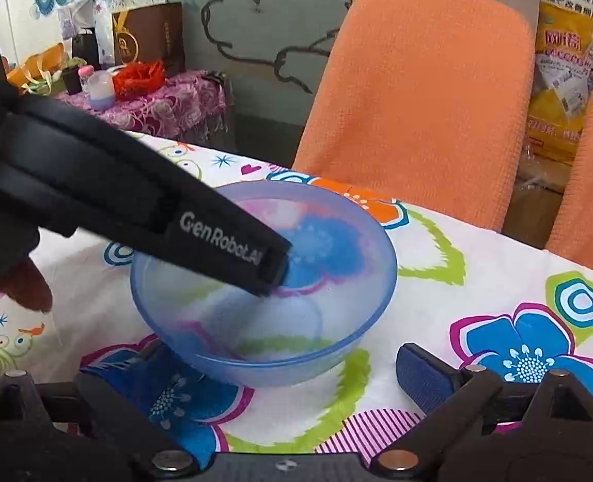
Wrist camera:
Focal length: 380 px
The distance between the lens and point <392, 91> is 61cm.
The Euclidean distance from the yellow printed bag at <558, 87> to the flowered tablecloth at <527, 344> measures 87cm.
The picture puts the yellow printed bag at <558, 87> at a depth of 72cm.
